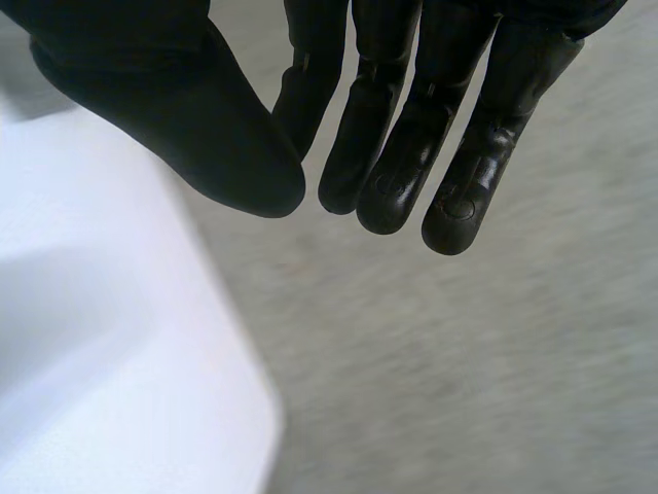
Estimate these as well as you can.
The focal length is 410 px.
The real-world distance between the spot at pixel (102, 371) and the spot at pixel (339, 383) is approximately 41 cm.
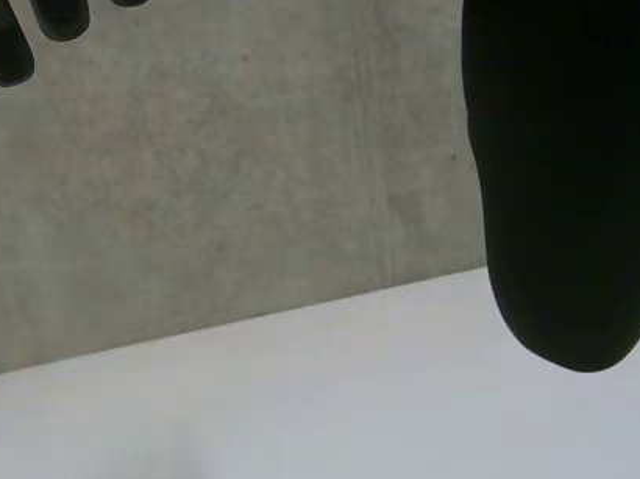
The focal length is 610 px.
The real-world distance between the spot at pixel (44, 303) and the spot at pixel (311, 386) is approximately 35 cm.
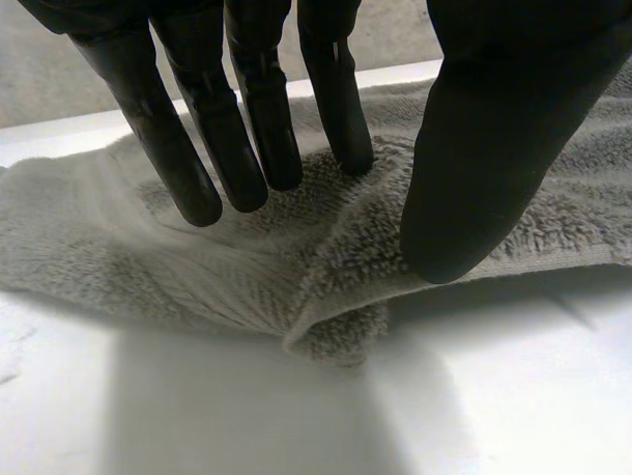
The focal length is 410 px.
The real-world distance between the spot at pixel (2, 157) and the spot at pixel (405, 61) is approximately 61 cm.
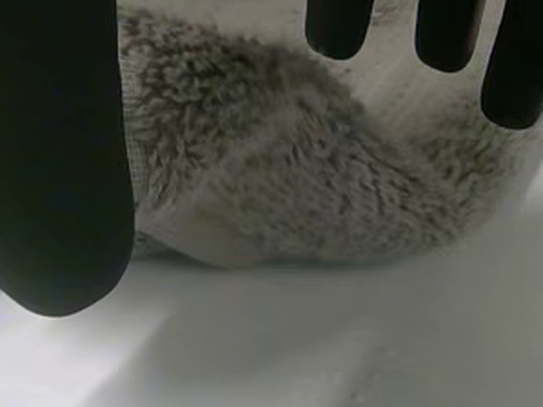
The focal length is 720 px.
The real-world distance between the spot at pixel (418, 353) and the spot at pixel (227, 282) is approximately 5 cm.
